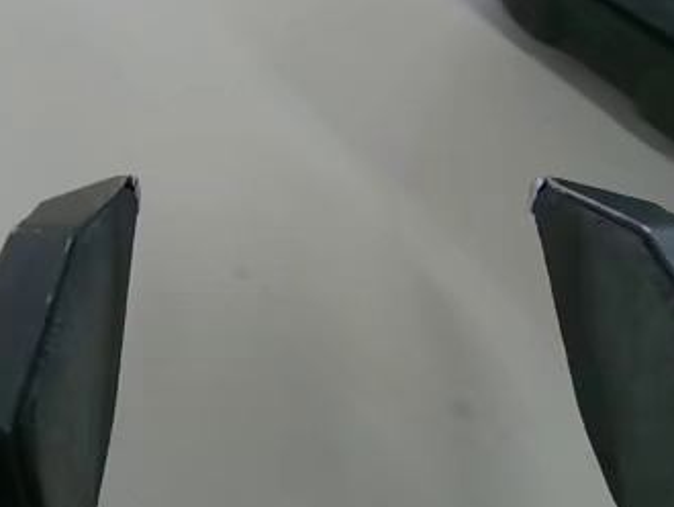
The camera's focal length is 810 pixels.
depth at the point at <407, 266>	17 centimetres
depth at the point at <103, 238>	8 centimetres
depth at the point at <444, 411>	15 centimetres
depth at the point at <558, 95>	20 centimetres
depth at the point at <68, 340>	7 centimetres
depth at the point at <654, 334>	8 centimetres
